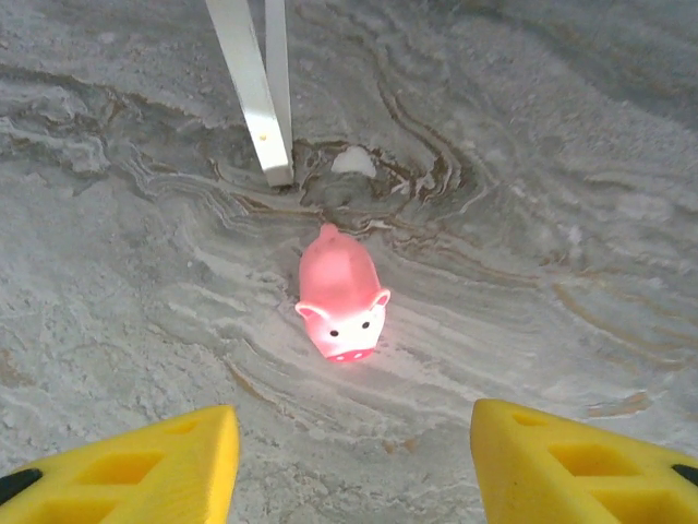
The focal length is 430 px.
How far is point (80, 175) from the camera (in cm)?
20.8
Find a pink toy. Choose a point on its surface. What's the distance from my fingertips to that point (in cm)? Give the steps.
Where the fingertips would meet: at (355, 423), depth ~ 9.3 cm
Pink toy: at (343, 302), depth ~ 14.7 cm
Forward = object depth - fingertip depth = 14.7 - 9.3 = 5.4 cm
Right of the fingertips ~ -0.4 cm
Down from the fingertips ~ -2.2 cm
Distance = sqrt(forward**2 + right**2 + down**2) = sqrt(5.4**2 + (-0.4)**2 + (-2.2)**2) = 5.8 cm
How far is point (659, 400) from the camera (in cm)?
15.3
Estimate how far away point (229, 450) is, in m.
0.09
